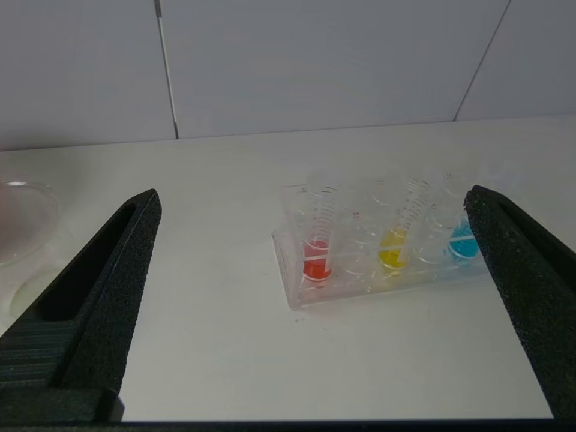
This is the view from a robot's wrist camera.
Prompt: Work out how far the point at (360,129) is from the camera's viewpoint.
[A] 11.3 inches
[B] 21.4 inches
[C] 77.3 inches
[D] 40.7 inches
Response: [B] 21.4 inches

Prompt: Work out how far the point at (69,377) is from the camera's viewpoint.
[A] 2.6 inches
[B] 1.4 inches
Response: [A] 2.6 inches

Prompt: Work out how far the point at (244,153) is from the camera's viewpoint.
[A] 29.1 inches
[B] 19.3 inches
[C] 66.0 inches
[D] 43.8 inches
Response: [B] 19.3 inches

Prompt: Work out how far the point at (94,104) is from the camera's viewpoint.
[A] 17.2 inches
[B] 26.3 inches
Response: [A] 17.2 inches

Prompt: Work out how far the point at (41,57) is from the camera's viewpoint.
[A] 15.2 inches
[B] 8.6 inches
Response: [A] 15.2 inches

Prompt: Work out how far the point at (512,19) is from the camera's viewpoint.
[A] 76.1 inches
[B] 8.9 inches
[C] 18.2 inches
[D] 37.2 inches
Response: [C] 18.2 inches

